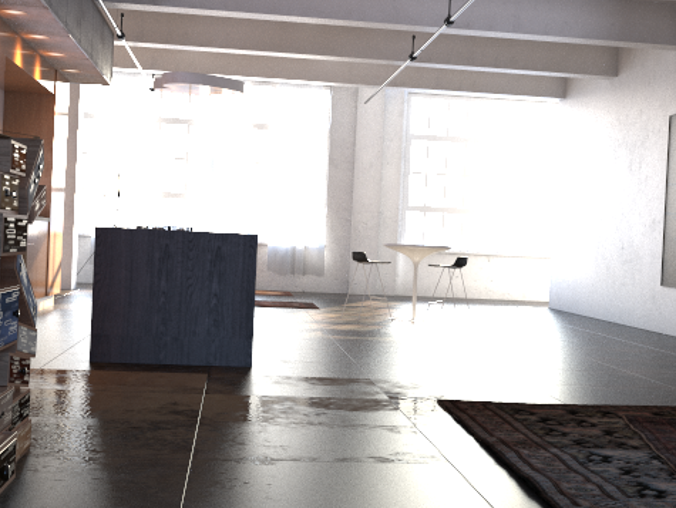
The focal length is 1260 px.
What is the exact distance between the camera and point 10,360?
496 cm

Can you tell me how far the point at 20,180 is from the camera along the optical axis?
4993 millimetres

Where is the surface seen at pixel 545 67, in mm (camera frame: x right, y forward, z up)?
(2921, 17583, 2624)

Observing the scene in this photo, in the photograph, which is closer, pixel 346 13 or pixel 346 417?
pixel 346 417

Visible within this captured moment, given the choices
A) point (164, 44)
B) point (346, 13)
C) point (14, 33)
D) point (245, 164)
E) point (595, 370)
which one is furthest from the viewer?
point (245, 164)

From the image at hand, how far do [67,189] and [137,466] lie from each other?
1519cm

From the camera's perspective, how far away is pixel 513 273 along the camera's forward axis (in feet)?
76.9

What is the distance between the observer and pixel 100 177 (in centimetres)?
2258

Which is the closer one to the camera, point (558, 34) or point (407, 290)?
point (558, 34)

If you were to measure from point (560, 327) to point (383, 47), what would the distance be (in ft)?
15.5

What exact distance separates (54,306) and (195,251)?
6.66 m

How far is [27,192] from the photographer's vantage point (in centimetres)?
497

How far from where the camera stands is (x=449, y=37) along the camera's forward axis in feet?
57.3

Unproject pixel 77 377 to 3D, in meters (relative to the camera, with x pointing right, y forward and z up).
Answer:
(-1.63, 8.09, -0.78)

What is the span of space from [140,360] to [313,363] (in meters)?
1.32

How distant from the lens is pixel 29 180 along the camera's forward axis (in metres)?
5.00

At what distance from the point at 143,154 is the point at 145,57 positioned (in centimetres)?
305

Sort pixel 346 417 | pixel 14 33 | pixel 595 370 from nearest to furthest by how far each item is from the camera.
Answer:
1. pixel 346 417
2. pixel 595 370
3. pixel 14 33

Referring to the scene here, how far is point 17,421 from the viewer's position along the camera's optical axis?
520cm

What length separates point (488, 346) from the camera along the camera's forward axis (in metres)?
12.0

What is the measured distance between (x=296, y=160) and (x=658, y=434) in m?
17.1

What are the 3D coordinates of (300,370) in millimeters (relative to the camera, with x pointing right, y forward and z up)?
(-260, 9067, -836)

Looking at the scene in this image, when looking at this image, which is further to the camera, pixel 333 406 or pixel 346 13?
pixel 346 13
